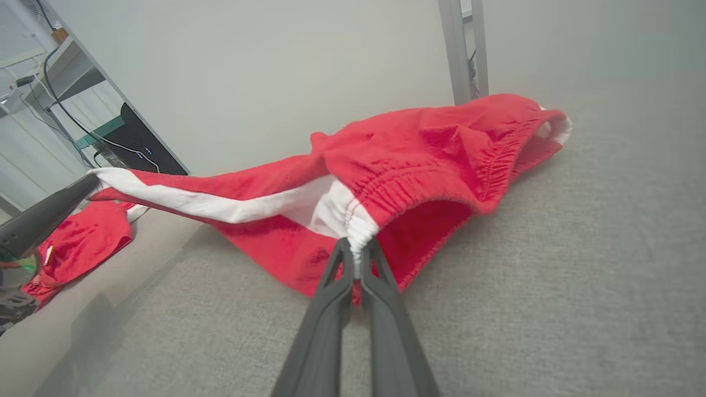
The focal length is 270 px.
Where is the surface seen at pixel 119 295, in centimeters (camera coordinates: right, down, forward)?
(-24.8, 8.3, 28.2)

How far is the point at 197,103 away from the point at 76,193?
2.294ft

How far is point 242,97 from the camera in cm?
72.4

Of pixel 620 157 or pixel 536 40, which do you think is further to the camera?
pixel 536 40

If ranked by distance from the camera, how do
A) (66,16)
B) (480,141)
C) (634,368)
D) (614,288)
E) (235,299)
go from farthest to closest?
(66,16) > (235,299) > (480,141) > (614,288) > (634,368)

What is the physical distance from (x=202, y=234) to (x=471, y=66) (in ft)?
1.79

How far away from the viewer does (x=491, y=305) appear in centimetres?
13.6

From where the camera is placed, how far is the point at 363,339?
0.439 feet

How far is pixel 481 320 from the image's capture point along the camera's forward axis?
13.2 cm

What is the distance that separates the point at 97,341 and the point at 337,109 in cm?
59.8

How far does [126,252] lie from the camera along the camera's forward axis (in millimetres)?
365

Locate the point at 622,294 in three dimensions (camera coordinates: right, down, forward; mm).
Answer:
(122, 34, 117)

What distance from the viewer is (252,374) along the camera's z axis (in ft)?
0.51

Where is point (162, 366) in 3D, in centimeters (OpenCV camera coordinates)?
(-13.5, 10.5, 18.7)

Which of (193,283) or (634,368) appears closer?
(634,368)

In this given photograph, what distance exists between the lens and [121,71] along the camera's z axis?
2.627ft

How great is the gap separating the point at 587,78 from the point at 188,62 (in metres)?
0.90

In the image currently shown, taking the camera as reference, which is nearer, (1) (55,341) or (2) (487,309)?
(2) (487,309)

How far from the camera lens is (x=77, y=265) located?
0.36 meters

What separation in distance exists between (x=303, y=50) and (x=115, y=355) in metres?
0.62

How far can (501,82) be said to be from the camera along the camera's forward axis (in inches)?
20.41

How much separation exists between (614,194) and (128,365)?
1.170 feet

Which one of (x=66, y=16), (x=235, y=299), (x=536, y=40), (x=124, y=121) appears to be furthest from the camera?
(x=124, y=121)
